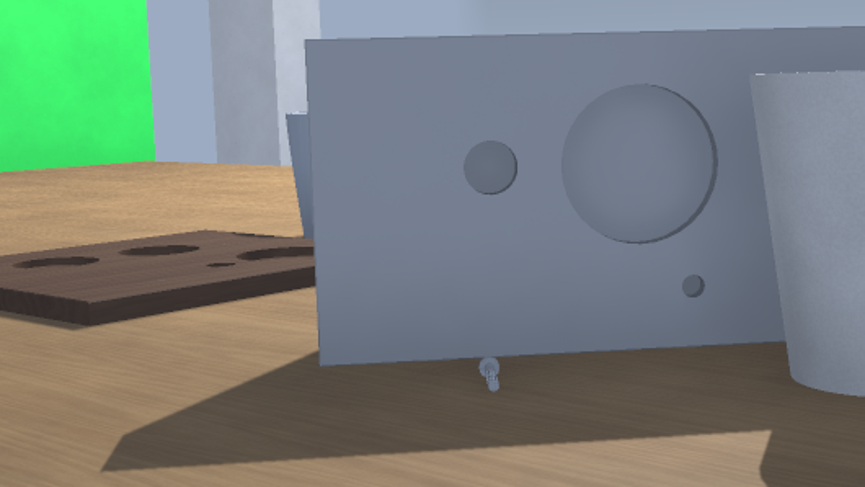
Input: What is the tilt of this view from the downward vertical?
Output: ~83 degrees
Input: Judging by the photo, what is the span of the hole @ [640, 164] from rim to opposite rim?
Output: ~5 cm
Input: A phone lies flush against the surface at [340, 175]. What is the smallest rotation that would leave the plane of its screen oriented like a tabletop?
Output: ~90 degrees
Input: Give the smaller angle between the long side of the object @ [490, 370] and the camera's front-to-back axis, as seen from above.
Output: ~0 degrees
